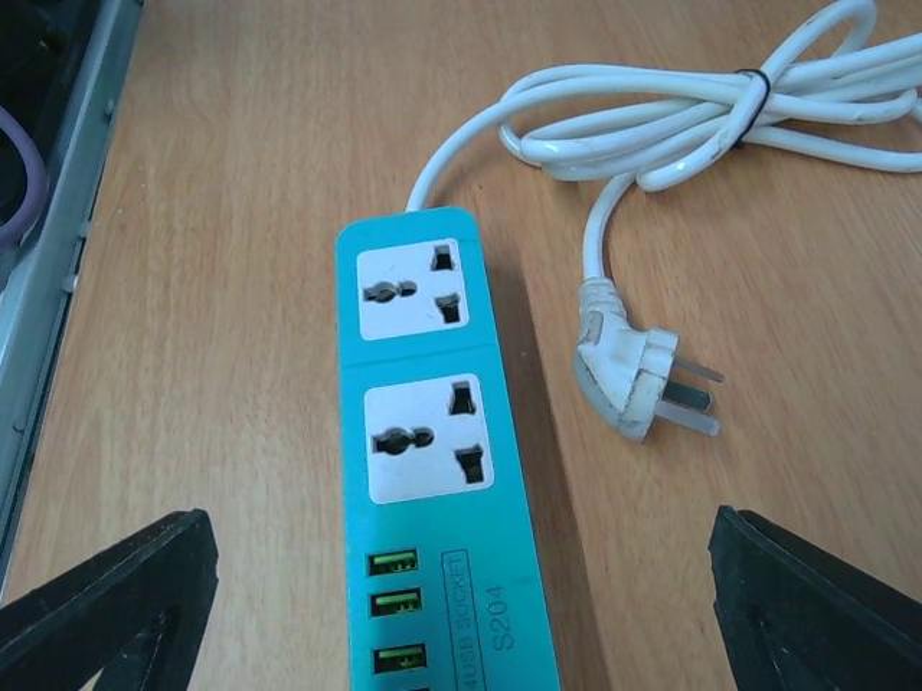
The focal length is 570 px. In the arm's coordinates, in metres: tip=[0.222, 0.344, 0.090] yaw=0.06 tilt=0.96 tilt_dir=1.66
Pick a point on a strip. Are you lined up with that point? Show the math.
Strip: at (434, 477)
Spot straight below the gripper: (469, 578)
Gap right in the image ≈ -0.009 m
Gap up in the image ≈ 0.026 m
Image right, in the arm's axes = (cos(yaw), sin(yaw)) = (cos(0.06), sin(0.06)) = (0.998, 0.060)
Image up, in the arm's axes = (-sin(yaw), cos(yaw)) = (-0.060, 0.998)
Move = gap right · image right + gap up · image up = -0.009 · (0.998, 0.060) + 0.026 · (-0.060, 0.998) = (-0.011, 0.025) m
New position = tip + move = (0.222, 0.344) + (-0.011, 0.025) = (0.211, 0.369) m
Distance to move = √((-0.011)² + 0.025²) = 0.027 m
Lined up (within 0.02 m)? 0.027 ≥ 0.02, so no
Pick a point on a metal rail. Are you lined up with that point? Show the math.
Metal rail: at (58, 216)
Spot straight below the gripper: (469, 578)
Gap right in the image ≈ -0.183 m
Gap up in the image ≈ 0.152 m
Image right, in the arm's axes = (cos(yaw), sin(yaw)) = (cos(0.06), sin(0.06)) = (0.998, 0.060)
Image up, in the arm's axes = (-sin(yaw), cos(yaw)) = (-0.060, 0.998)
Move = gap right · image right + gap up · image up = -0.183 · (0.998, 0.060) + 0.152 · (-0.060, 0.998) = (-0.192, 0.141) m
New position = tip + move = (0.222, 0.344) + (-0.192, 0.141) = (0.030, 0.485) m
Distance to move = √((-0.192)² + 0.141²) = 0.238 m
Lined up (within 0.02 m)? 0.238 ≥ 0.02, so no
